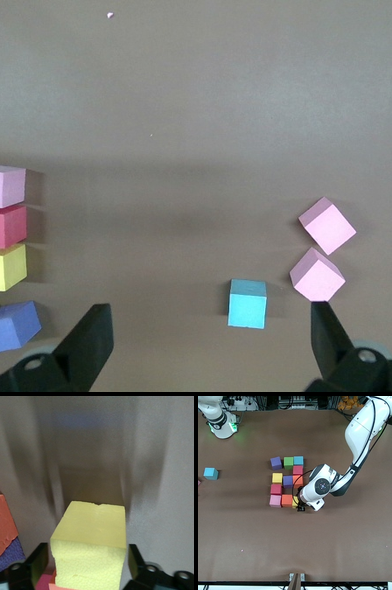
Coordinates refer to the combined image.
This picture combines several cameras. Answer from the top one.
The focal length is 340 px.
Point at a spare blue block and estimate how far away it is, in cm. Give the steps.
Pixel: (247, 302)
Edges: (245, 328), (249, 279)
Span in pixels = sqrt((249 - 245)^2 + (328 - 279)^2) = 49 px
Physical span: about 8.0 cm
Depth = focal length * physical span / span in pixels = 340 * 8.0 / 49 = 55.5 cm
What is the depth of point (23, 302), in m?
0.634
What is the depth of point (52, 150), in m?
0.587
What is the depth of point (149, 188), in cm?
59.3
